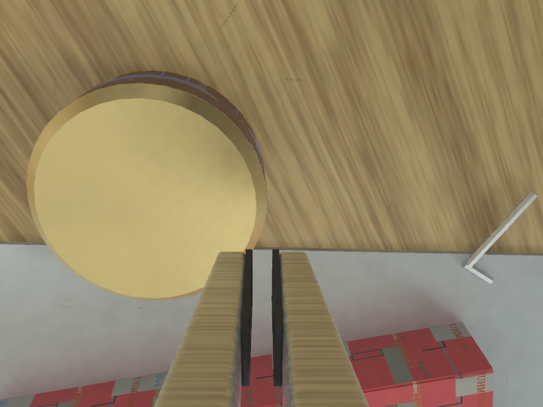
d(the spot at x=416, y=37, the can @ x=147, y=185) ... 11.7 centimetres
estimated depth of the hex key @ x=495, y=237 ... 22.2 centimetres
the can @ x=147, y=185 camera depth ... 16.9 centimetres
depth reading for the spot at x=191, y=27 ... 18.4 centimetres
